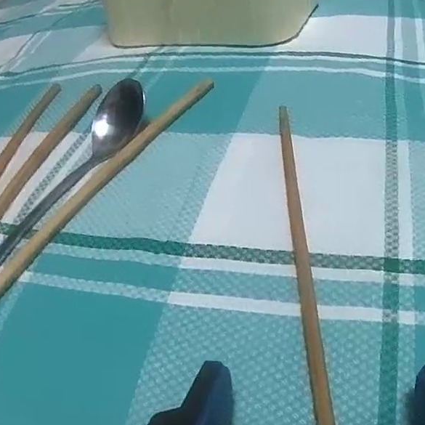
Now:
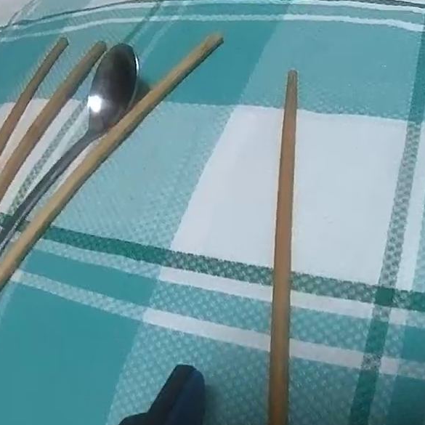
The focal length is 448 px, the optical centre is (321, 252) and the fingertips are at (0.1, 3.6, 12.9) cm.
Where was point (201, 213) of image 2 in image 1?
[217, 213]
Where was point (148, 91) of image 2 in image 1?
[150, 123]
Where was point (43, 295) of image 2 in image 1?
[55, 291]
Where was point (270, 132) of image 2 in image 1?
[269, 152]
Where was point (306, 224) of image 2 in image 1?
[312, 216]
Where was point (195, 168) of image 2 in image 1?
[204, 180]
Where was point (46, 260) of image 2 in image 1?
[58, 261]
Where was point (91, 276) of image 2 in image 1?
[108, 270]
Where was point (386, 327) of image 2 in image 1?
[398, 288]
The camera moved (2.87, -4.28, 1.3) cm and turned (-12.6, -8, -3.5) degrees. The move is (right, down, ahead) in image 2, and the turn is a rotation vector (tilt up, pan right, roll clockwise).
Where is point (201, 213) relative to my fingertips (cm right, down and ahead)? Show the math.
In image 1: (217, 213)
Lens distortion: small
With the camera's turn undone = (217, 213) rotated by (12.6, 8, 3.5) degrees = (284, 107)
Parallax in y = 107 - 213 = -106 px
Pixels from centre = 107 - 252 = -145 px
Depth = (focal length * move down - pixels from centre * move ahead) / parallax = (448 * (-4.28) - (-145) * 1.3) / (-106) = (-1917.44 - (-188.5)) / (-106) = -1728.94 / (-106) = 16.3 cm
Right of the camera ≈ -4.5 cm
Down from the camera ≈ -1.5 cm
From the fingertips = (right, down, depth) - fingertips = (-4.5, -1.5, 16.3) - (0.1, 3.6, 12.9) = (-4.6, -5.1, 3.4) cm
Between the fingers? no
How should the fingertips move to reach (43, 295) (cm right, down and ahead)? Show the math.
In image 1: (55, 291)
Lens distortion: significant, but it mostly cancels in the depth
With the camera's turn undone = (55, 291) rotated by (12.6, 8, 3.5) degrees = (133, 179)
Parallax in y = 179 - 295 = -116 px
Pixels from centre = 179 - 252 = -73 px
Depth = (focal length * move down - pixels from centre * move ahead) / parallax = (448 * (-4.28) - (-73) * 1.3) / (-116) = (-1917.44 - (-94.9)) / (-116) = -1822.54 / (-116) = 15.7 cm
Right of the camera ≈ -11.3 cm
Down from the camera ≈ 1.8 cm
From the fingertips = (right, down, depth) - fingertips = (-11.3, 1.8, 15.7) - (0.1, 3.6, 12.9) = (-11.4, -1.8, 2.8) cm
Between the fingers? no
